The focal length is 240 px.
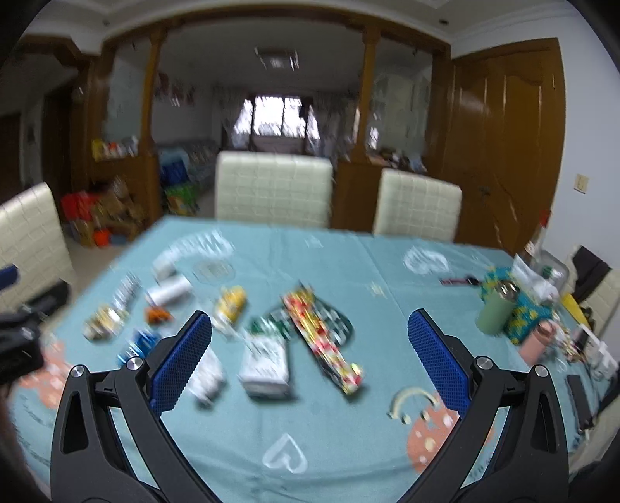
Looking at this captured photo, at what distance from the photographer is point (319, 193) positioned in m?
0.782

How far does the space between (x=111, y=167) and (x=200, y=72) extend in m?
3.182

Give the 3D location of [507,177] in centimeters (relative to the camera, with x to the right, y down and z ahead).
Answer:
(127.4, -46.0, 109.7)

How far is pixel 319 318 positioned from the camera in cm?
38.8

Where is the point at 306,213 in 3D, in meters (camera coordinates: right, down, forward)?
(-0.010, -0.121, 0.806)

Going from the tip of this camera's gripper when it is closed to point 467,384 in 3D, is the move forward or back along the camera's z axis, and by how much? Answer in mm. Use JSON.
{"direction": "back", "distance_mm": 67}

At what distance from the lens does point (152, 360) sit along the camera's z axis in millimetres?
70

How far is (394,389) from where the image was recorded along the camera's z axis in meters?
0.270

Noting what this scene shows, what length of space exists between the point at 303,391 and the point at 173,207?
8.827 ft

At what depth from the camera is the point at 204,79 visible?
3.847 meters

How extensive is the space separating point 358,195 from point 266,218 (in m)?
1.378

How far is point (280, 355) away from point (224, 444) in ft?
0.438

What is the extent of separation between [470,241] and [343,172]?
47.37 inches

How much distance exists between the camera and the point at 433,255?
0.667 m

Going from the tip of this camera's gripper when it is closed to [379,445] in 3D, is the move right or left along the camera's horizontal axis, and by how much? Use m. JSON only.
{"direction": "right", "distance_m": 0.078}

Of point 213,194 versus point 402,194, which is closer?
point 402,194

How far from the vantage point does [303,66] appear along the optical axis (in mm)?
3408

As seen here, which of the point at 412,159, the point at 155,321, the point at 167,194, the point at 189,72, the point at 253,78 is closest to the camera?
the point at 155,321

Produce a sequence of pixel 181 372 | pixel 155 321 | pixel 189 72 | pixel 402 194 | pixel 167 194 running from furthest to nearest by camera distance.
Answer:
pixel 189 72 → pixel 167 194 → pixel 402 194 → pixel 155 321 → pixel 181 372

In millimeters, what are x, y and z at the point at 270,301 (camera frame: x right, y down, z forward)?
(-69, 94, 412)

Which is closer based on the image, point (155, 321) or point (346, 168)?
point (155, 321)

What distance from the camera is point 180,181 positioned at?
96.76 inches

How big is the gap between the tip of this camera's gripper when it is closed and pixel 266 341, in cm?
18.6

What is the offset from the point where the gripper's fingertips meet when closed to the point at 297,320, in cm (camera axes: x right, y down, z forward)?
(-1.9, 7.3, 22.7)

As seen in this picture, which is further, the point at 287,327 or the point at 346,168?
the point at 346,168

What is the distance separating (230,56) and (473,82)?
3609mm

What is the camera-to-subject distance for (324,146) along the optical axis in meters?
5.084
